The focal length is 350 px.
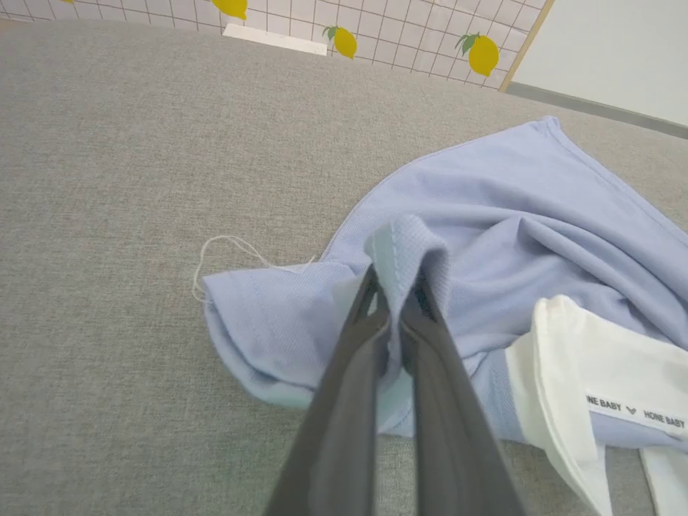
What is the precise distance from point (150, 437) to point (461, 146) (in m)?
0.285

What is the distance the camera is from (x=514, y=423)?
0.159 metres

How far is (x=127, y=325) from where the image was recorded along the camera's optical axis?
178 millimetres

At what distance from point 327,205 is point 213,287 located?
0.316 ft

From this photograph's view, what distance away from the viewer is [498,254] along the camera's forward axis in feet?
0.731

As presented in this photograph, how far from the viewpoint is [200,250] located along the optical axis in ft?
0.673

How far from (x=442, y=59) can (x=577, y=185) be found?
2.118 ft

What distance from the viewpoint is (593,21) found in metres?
0.850

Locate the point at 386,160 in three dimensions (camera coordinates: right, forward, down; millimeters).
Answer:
(33, 274, -78)

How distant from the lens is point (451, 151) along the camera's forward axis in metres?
0.285

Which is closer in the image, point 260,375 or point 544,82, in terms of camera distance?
point 260,375

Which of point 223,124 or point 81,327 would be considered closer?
point 81,327

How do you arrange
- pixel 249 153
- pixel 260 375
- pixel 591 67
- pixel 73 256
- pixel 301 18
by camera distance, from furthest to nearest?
pixel 591 67, pixel 301 18, pixel 249 153, pixel 73 256, pixel 260 375

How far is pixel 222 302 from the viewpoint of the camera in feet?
0.550

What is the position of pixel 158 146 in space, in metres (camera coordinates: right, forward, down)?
(-0.123, 0.242, -0.075)

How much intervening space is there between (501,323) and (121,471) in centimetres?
19.0

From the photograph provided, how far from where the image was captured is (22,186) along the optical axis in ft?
0.691

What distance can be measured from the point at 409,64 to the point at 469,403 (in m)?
0.886

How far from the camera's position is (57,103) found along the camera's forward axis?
9.76 inches

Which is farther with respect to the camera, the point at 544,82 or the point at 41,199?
the point at 544,82

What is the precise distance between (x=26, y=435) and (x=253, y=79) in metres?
0.274

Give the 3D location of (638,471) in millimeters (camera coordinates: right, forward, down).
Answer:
(164, 178, 120)

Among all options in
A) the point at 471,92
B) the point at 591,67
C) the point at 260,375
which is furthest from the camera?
the point at 591,67
